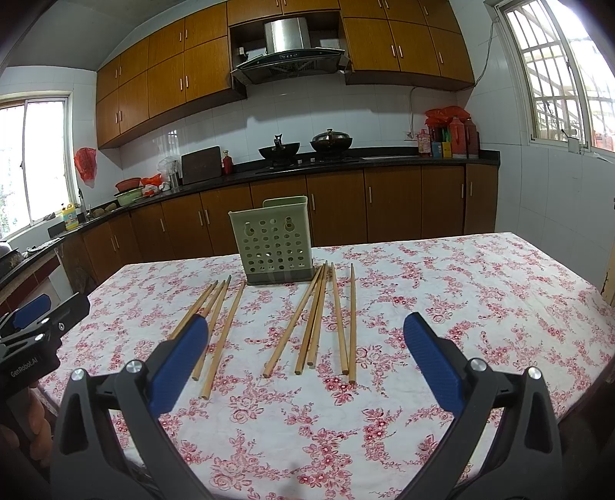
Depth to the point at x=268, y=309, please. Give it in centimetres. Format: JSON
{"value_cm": 35.7}

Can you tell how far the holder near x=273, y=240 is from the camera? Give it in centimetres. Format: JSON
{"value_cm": 39.8}

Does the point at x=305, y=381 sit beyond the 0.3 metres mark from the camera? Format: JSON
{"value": false}

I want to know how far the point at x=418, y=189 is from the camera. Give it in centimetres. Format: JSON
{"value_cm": 146.3}

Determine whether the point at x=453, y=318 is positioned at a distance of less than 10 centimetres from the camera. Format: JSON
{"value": false}

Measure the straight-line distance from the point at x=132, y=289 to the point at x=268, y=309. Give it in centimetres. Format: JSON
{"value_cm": 37.7}

